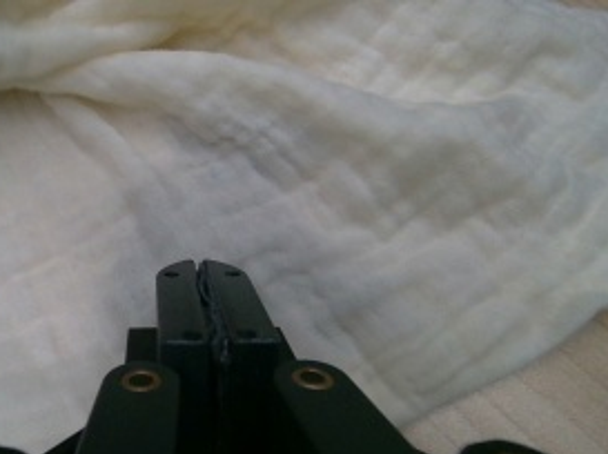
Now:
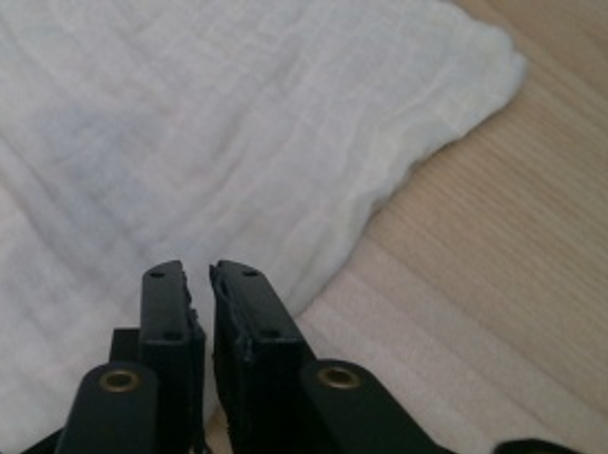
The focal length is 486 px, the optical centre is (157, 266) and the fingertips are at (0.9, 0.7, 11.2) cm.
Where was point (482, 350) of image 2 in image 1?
out of view
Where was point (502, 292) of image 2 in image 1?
out of view
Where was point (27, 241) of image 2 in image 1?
[135, 252]
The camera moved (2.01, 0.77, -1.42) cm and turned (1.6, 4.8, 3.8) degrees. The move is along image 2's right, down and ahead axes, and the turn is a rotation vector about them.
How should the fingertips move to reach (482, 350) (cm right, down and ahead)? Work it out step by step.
In image 1: out of view, so can't triangulate
Depth ≈ 12.0 cm
Right of the camera = (x - centre x) × depth / focal length = (482 - 157) × 12.0 / 486 = 8.0 cm
Down from the camera = (y - centre y) × depth / focal length = (350 - 266) × 12.0 / 486 = 2.1 cm
From the fingertips = (right, down, depth) - fingertips = (8.0, 2.1, 12.0) - (0.9, 0.7, 11.2) = (7.1, 1.4, 0.8) cm
Is that point where the fingertips would close? no
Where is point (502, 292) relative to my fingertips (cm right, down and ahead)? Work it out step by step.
In image 1: out of view, so can't triangulate
Depth ≈ 12.5 cm
Right of the camera = (x - centre x) × depth / focal length = (502 - 157) × 12.5 / 486 = 8.9 cm
Down from the camera = (y - centre y) × depth / focal length = (292 - 266) × 12.5 / 486 = 0.7 cm
From the fingertips = (right, down, depth) - fingertips = (8.9, 0.7, 12.5) - (0.9, 0.7, 11.2) = (8.0, 0.0, 1.3) cm
Is that point where the fingertips would close? no
